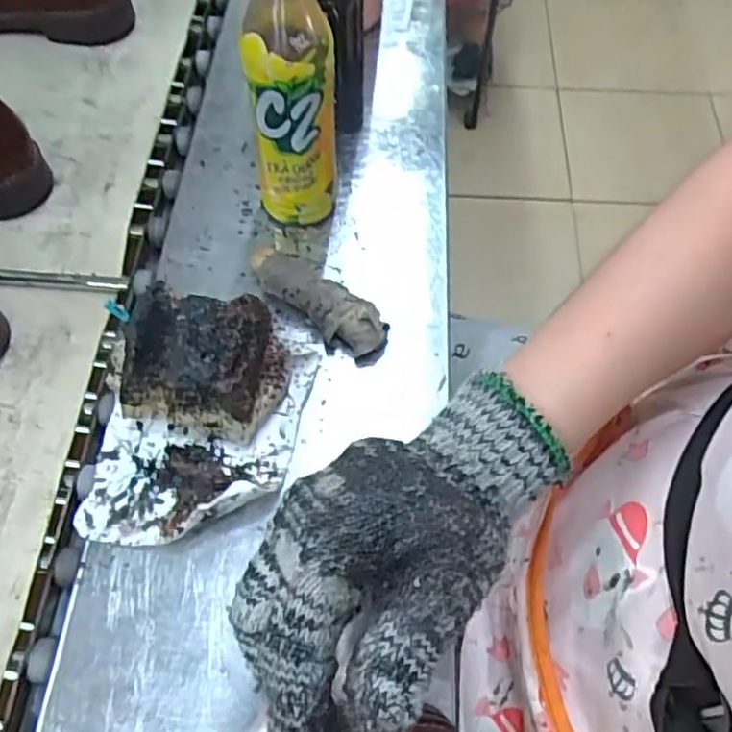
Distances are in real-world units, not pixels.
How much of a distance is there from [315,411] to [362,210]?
190mm

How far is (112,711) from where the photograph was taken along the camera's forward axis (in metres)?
0.38

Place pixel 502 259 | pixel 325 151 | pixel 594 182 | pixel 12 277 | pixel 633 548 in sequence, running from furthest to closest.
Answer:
1. pixel 502 259
2. pixel 594 182
3. pixel 12 277
4. pixel 325 151
5. pixel 633 548

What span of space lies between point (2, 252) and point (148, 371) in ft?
0.87

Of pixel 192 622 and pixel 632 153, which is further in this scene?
pixel 632 153

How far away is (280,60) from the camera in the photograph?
42.1 centimetres

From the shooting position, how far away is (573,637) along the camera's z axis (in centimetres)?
31.7

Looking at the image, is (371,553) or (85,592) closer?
(371,553)

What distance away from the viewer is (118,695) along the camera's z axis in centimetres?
38.0

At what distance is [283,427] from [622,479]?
22.3cm

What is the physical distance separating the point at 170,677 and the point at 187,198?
1.203 ft

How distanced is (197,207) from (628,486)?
0.40 metres

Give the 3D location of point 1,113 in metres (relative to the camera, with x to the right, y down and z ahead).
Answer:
(-0.291, -0.201, 0.540)

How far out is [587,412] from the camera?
0.28 meters

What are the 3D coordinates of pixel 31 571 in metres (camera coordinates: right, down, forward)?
(-0.218, 0.133, 0.439)

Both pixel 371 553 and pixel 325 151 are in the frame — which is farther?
pixel 325 151

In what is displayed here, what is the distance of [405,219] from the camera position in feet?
1.87

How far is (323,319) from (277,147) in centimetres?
12.7

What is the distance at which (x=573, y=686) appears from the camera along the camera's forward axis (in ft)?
1.01

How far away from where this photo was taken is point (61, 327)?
54.4 cm

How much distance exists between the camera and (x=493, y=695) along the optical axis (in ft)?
1.23

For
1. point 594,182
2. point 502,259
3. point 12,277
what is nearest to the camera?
point 12,277

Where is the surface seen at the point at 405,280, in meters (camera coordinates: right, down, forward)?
(0.031, -0.067, 0.529)
